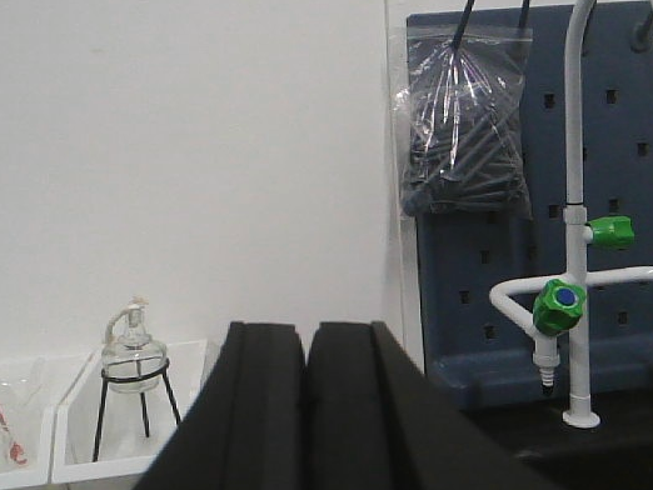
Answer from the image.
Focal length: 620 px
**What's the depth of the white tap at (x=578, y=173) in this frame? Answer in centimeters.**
Roughly 75.8 centimeters.

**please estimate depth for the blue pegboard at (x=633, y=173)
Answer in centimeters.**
I'd estimate 91.4 centimeters.

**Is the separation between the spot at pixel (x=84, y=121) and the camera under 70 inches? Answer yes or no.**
Yes

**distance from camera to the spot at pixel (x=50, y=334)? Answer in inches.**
Estimated at 34.1 inches.

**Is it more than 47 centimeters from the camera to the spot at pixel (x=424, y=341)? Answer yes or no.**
Yes

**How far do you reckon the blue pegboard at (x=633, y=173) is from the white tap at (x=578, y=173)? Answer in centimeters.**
Looks like 21.1 centimeters.

